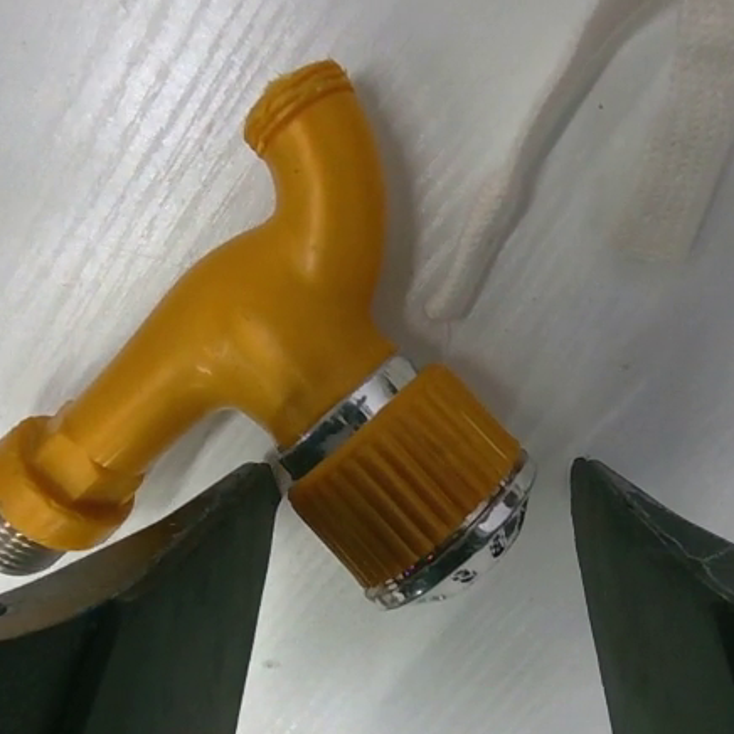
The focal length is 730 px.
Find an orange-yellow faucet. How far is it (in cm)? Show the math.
Position in the image: (260, 340)
Edges: (155, 309), (487, 563)
Apparent size = √((487 - 155)² + (563 - 309)²) = 418 px
True size ≈ 7.1 cm
Depth = focal length × true size / apparent size = 730 × 7.1 / 418 = 12.4 cm
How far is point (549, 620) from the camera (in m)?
0.16
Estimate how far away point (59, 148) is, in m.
0.13
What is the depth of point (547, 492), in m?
0.15
